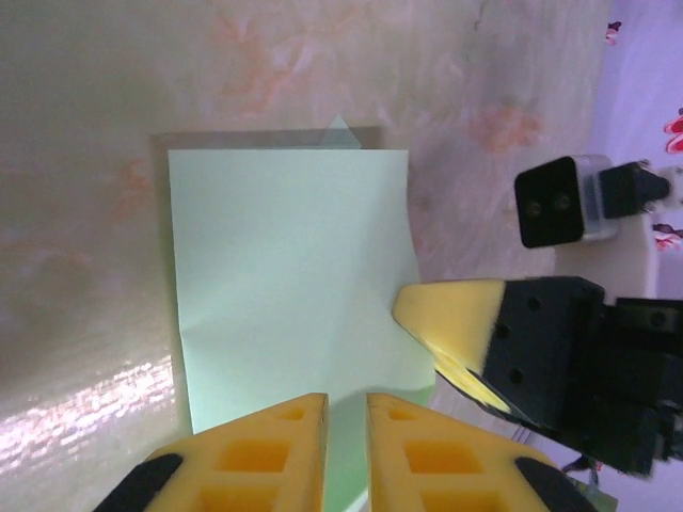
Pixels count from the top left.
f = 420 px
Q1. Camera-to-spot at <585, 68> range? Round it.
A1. Looks like 44 centimeters.

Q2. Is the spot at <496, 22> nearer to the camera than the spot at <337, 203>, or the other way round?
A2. The spot at <337, 203>, it seems.

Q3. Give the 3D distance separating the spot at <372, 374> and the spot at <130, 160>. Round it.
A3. My estimate is 12 centimeters.

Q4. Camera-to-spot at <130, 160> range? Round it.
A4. It's 10 centimeters away.

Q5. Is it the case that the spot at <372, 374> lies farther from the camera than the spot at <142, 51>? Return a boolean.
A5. True

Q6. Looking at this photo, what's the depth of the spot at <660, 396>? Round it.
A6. The camera is 14 centimeters from the spot at <660, 396>.

